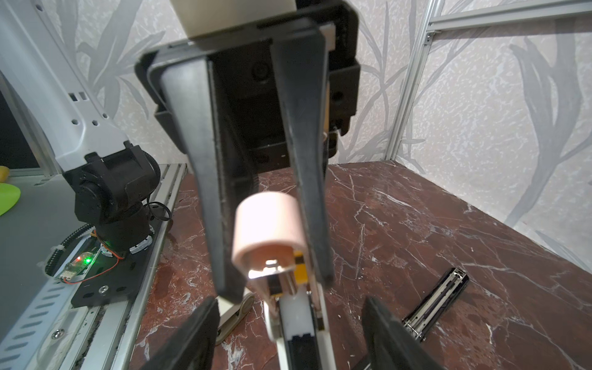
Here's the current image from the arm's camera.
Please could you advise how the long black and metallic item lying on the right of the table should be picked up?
Grip it gently across its narrow sides
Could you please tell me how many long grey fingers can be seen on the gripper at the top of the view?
Two fingers
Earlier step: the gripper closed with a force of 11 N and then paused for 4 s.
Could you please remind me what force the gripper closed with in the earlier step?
11 N
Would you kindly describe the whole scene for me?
A gripper reaches down from the top around an object with a pale pink rounded end, above a reddish-brown marbled surface. Part of a white and black robot arm stands on the left, and a long black and metallic item lies on the surface to the right. Pale walls with grey tree-branch patterns form the background.
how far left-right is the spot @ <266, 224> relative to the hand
Left: 5 millimeters
